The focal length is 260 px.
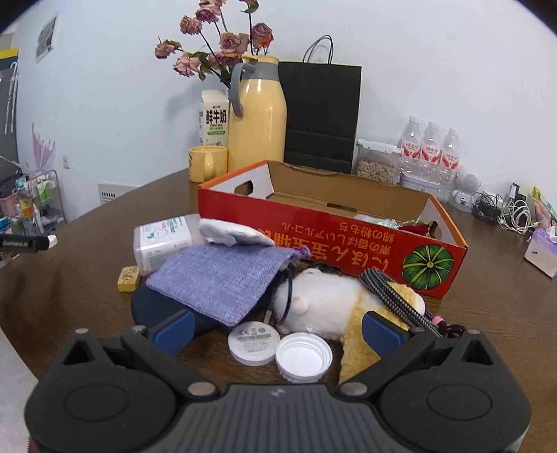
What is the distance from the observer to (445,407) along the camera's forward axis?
0.042 metres

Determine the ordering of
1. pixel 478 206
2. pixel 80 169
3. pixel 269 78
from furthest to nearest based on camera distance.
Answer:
pixel 80 169
pixel 478 206
pixel 269 78

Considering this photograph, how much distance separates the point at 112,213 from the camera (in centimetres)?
41.5

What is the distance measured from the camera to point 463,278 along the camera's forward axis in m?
0.309

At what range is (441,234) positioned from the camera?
31.5 cm

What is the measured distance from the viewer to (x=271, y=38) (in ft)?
1.518

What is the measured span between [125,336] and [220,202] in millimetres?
252

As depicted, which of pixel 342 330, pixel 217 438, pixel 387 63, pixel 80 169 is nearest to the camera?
pixel 217 438

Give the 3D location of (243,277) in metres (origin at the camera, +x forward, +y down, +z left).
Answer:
(0.206, 0.021, 0.028)

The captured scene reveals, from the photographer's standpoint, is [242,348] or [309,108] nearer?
[242,348]

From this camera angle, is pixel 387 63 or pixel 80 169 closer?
pixel 387 63

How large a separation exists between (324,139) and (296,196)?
23.7cm

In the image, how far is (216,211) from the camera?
1.056 feet

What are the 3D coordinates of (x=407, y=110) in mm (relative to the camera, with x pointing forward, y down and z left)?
(614, -414, -380)

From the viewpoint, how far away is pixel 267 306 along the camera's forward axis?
21.4cm

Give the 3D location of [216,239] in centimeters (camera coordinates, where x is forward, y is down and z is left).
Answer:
(24.4, -1.1, 6.0)

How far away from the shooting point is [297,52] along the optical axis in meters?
0.624

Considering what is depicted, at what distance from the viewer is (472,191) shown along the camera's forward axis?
60.3 cm

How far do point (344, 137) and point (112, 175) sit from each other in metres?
1.116

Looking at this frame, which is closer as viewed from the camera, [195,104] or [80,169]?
[195,104]

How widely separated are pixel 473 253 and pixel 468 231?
0.440 ft

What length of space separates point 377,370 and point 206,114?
2.376ft

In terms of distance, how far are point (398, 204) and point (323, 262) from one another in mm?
250
